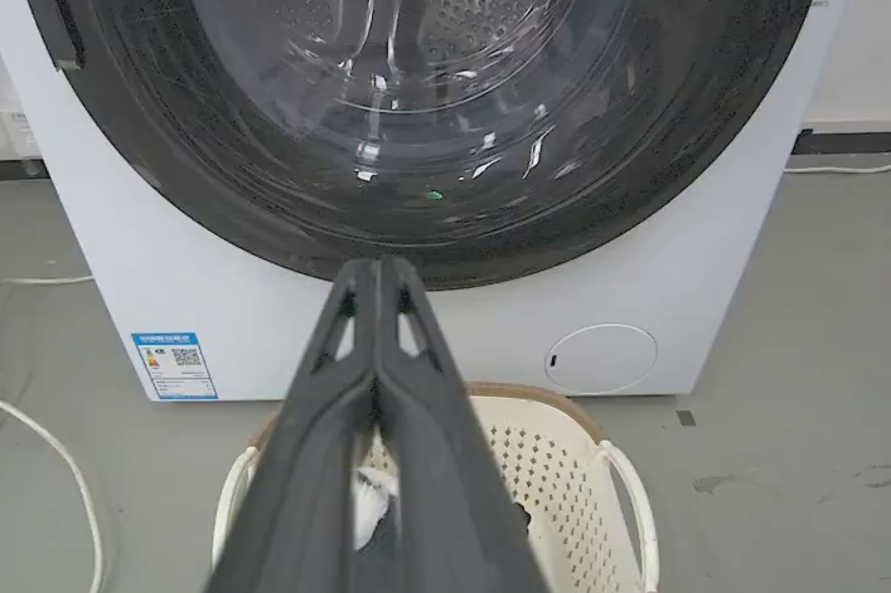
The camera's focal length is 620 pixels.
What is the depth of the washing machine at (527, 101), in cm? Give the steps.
True size ≈ 59.9 cm
Opposite edges: (20, 101), (808, 101)
Size in the image = 808 - 20 = 788 px
Depth = focal length × true size / size in the image = 620 × 59.9 / 788 = 47.1 cm
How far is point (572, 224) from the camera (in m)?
0.472
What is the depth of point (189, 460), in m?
0.671
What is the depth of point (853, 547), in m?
0.560
